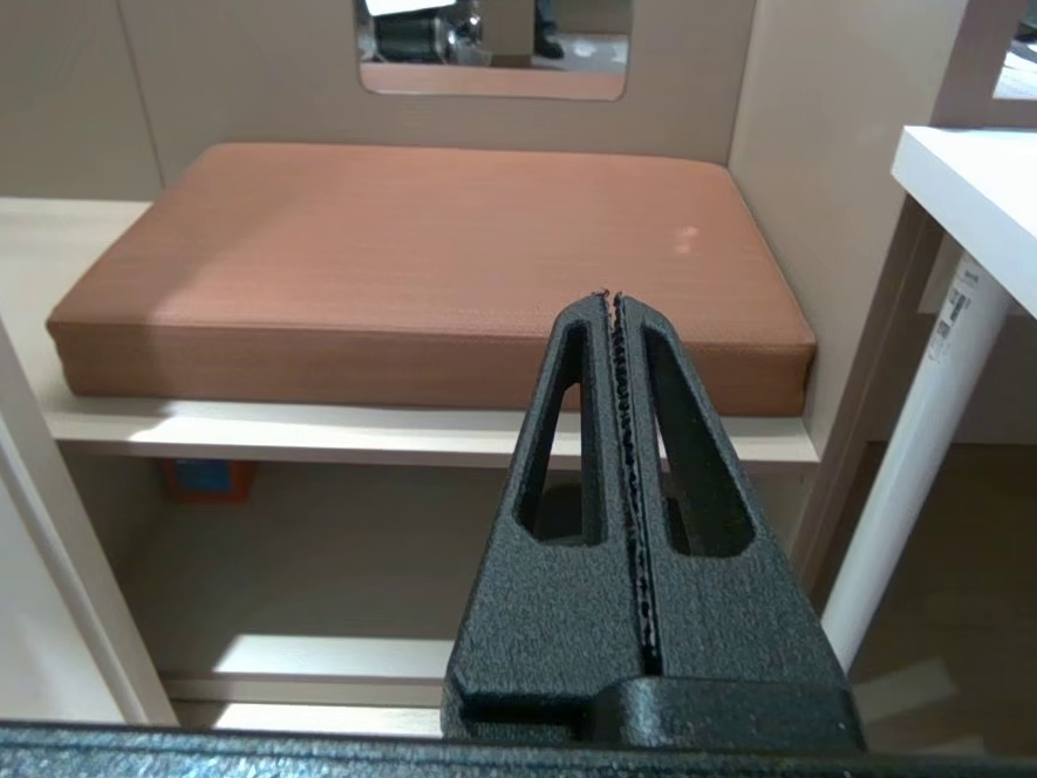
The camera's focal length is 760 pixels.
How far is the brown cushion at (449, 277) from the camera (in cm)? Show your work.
True size ≈ 67.1 cm
Endpoints: (92, 267), (789, 287)
Size in the image = sqrt((789 - 92)^2 + (287 - 267)^2) = 697 px
Distance = focal length * true size / size in the image = 760 * 67.1 / 697 = 73.2 cm
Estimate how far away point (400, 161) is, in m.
0.96
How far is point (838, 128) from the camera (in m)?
0.65
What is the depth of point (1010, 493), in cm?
120.7
